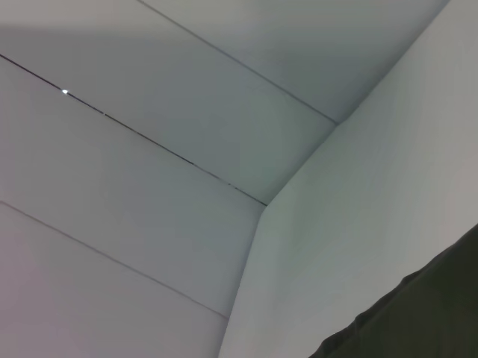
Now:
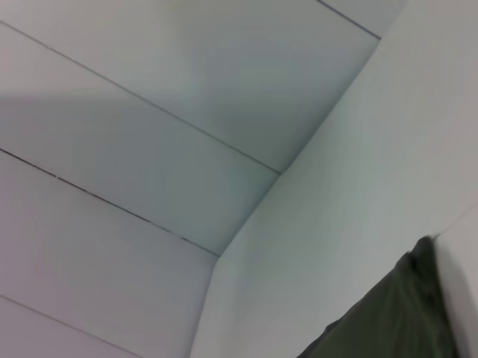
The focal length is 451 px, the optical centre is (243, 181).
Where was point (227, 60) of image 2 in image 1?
out of view
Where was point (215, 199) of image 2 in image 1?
[266, 147]
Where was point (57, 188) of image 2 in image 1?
[108, 127]
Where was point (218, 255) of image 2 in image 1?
[265, 204]
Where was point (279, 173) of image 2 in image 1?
[337, 123]
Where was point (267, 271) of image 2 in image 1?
[321, 224]
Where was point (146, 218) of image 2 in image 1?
[195, 163]
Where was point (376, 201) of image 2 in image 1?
[459, 157]
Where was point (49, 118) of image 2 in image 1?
[102, 54]
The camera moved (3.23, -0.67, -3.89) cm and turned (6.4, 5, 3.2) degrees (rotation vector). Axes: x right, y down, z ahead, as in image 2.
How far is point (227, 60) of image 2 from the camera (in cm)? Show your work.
Match in image 1: out of view, so can't triangulate
Depth by eye ≈ 101.0 cm
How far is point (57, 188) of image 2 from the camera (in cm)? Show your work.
Match in image 1: (108, 127)
Lens distortion: small
Corrected for the turn = (108, 127) rotated by (-6.4, -5, -3.2) degrees = (63, 186)
Shift in x = 63 − 57 = 6 px, too small to triangulate
Depth by eye ≈ 125.9 cm
